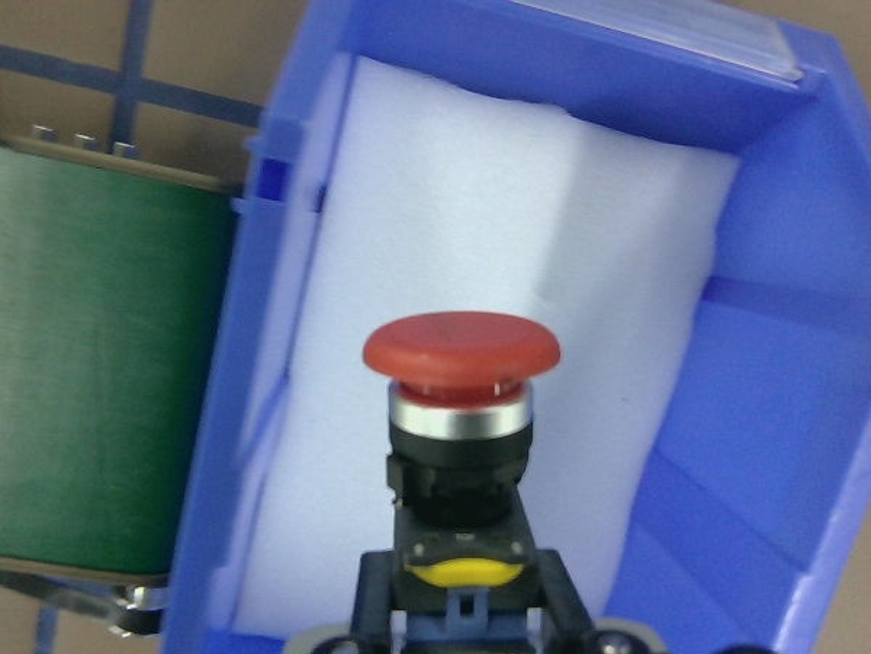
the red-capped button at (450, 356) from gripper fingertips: 6.4 cm
